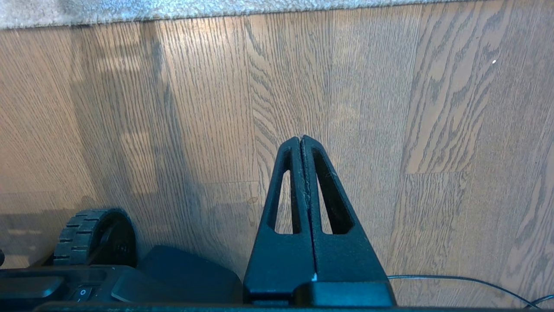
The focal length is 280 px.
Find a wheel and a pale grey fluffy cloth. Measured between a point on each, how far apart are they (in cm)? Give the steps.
Wheel: at (97, 242), depth ~ 43.6 cm
Pale grey fluffy cloth: at (24, 13), depth ~ 38.0 cm
Difference in the image plane ~ 33.4 cm
Depth difference = 43.6 - 38.0 = 5.6 cm
Distance = sqrt(difference in the image plane**2 + depth difference**2) = sqrt(33.4**2 + 5.6**2) = 33.9 cm
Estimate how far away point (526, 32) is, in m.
0.395
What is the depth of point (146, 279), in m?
0.367
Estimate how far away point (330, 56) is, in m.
0.408
